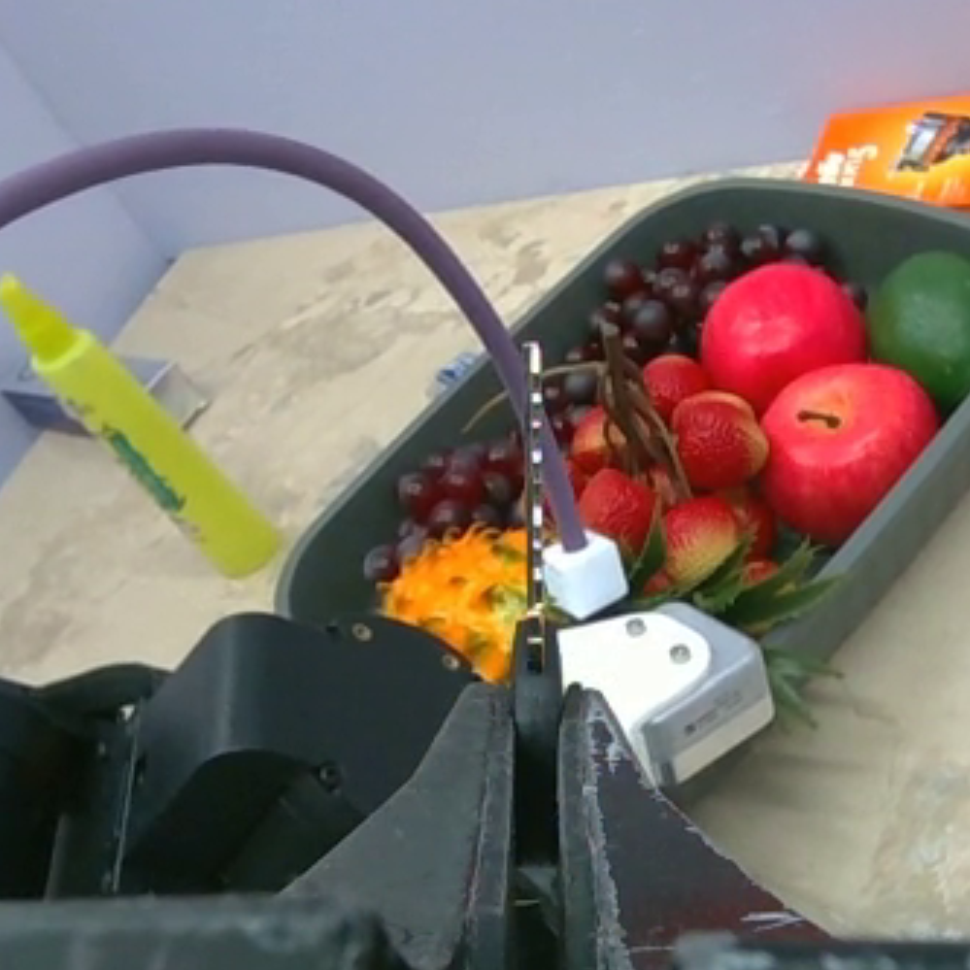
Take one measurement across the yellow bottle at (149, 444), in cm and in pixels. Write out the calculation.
Actual size ≈ 20.8 cm
Edges: (1, 284), (263, 566)
Apparent size = sqrt((263 - 1)^2 + (566 - 284)^2) = 385 px
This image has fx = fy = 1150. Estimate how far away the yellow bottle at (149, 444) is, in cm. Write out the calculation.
Distance = focal length * actual size / apparent size = 1150 * 20.8 / 385 = 62.1 cm
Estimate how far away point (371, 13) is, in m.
0.747
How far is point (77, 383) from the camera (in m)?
0.575
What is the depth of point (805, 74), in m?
0.674
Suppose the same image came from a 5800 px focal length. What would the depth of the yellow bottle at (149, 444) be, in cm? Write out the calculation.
Distance = focal length * actual size / apparent size = 5800 * 20.8 / 385 = 313.4 cm
